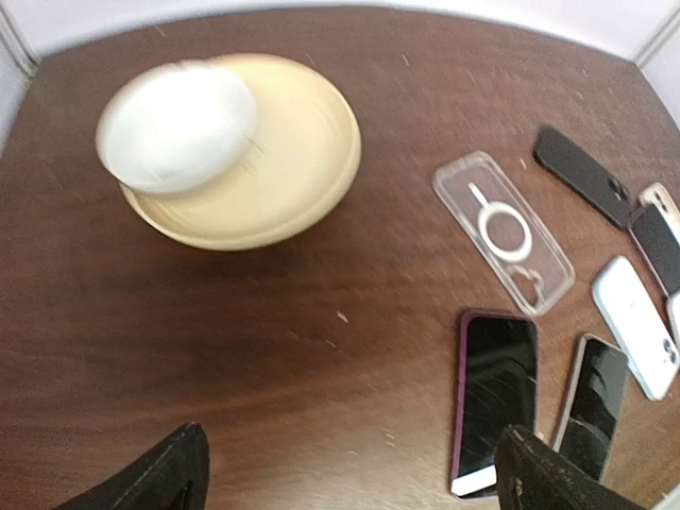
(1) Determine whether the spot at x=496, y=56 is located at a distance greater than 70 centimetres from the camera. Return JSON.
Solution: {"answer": false}
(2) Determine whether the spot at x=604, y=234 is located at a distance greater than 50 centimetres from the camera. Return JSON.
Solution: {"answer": false}
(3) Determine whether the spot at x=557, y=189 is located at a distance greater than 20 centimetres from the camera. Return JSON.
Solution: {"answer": true}
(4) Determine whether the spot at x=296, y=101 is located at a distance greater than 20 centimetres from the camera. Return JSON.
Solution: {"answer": true}
